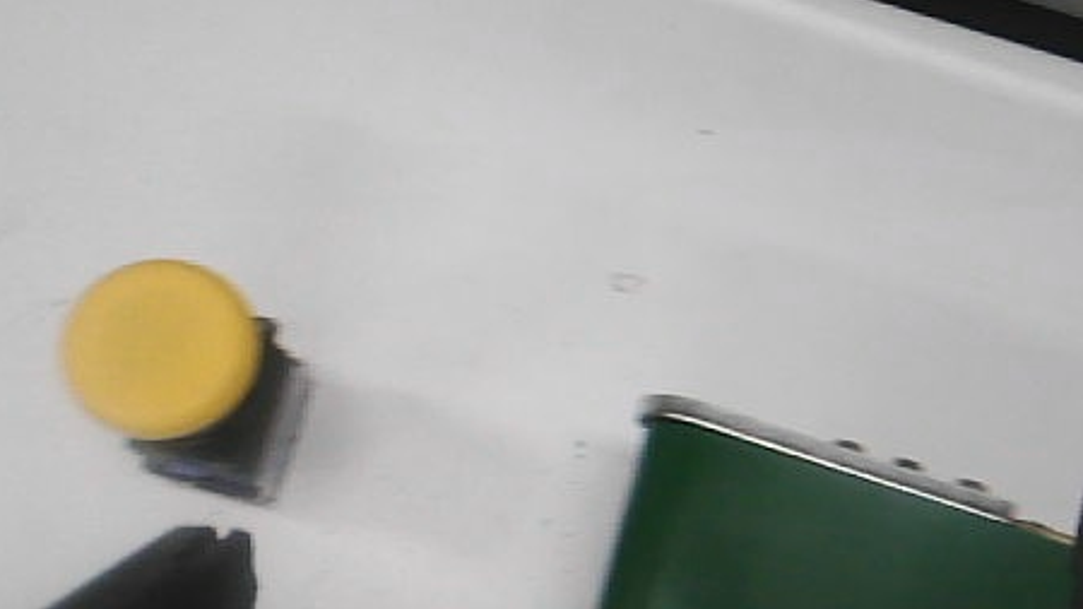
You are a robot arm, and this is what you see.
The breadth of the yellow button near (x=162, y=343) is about 1.4 inches.
